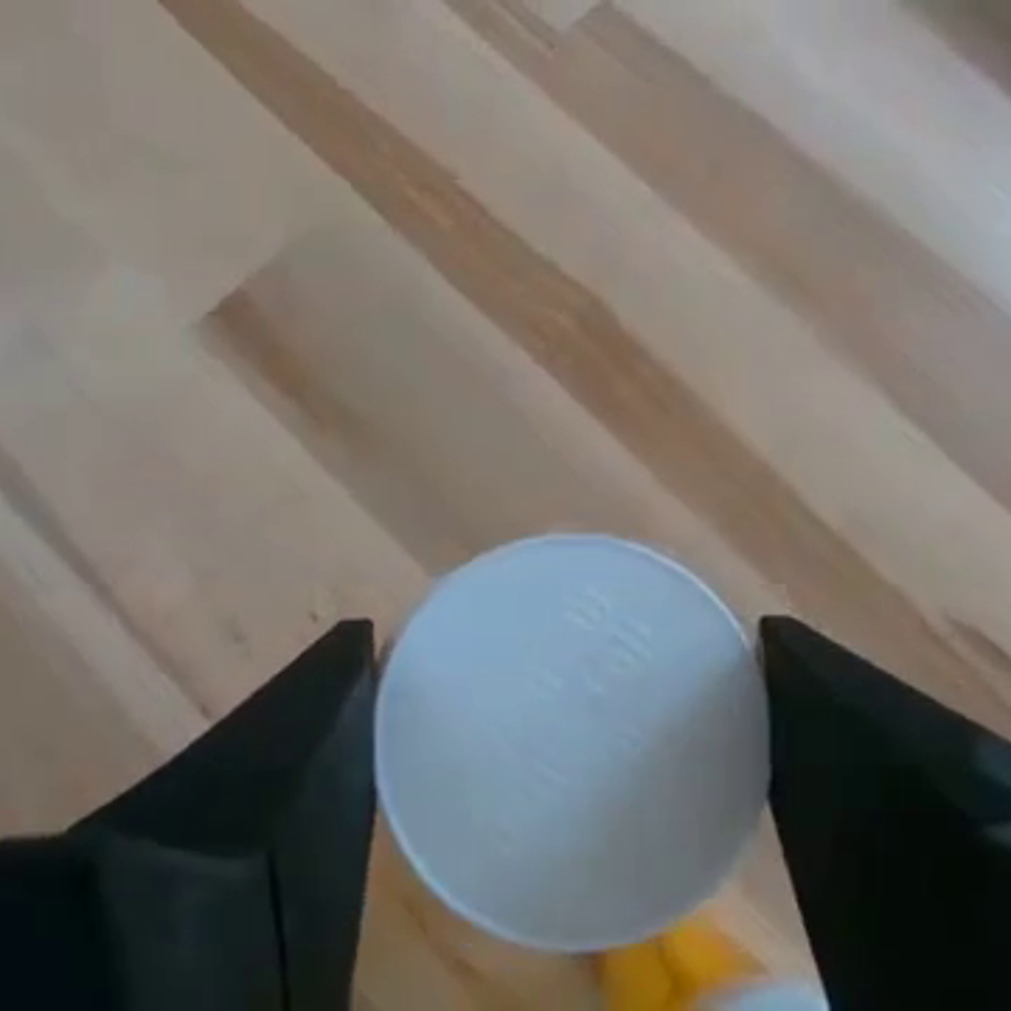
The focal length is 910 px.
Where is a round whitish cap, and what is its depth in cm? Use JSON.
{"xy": [568, 725], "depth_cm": 9.4}
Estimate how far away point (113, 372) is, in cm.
17.2
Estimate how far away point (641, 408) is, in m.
0.17
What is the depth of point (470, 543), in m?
0.17
